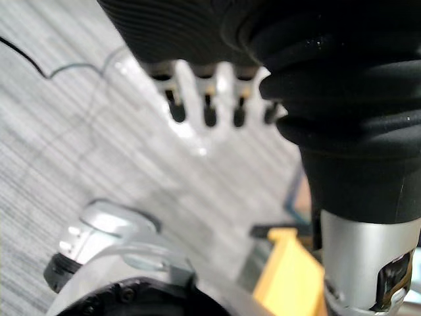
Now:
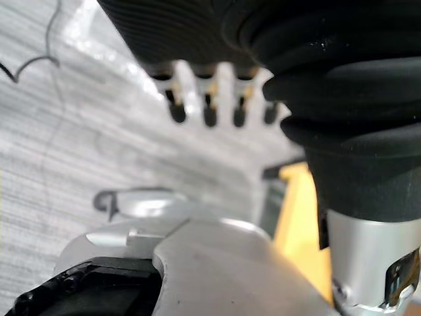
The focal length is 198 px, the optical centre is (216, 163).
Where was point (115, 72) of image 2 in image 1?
[149, 105]
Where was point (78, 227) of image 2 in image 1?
[59, 231]
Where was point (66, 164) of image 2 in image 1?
[76, 167]
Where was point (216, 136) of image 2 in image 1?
[217, 182]
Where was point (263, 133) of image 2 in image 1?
[260, 192]
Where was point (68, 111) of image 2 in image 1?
[97, 123]
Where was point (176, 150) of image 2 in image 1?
[178, 184]
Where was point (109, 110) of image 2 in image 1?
[132, 132]
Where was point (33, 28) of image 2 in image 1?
[96, 53]
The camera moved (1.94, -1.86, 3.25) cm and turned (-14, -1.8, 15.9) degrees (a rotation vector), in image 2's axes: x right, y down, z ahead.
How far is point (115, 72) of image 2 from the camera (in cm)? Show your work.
Match in image 1: (149, 105)
Lens distortion: small
Corrected for the turn = (149, 105) rotated by (14, 1.8, -15.9) degrees = (128, 72)
Shift in x = 128 - 115 = 13 px
Pixels from centre = 128 - 216 = -88 px
Depth = (focal length * move right - pixels from centre * move ahead) / shift = (198 * 1.94 - (-88) * 3.25) / 13 = (384.12 - (-286)) / 13 = 670.12 / 13 = 51.5 cm
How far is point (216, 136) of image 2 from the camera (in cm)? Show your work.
Match in image 1: (217, 182)
Lens distortion: small
Corrected for the turn = (217, 182) rotated by (14, 1.8, -15.9) degrees = (222, 132)
Shift in x = 222 - 216 = 6 px, too small to triangulate
Depth: about 60.1 cm
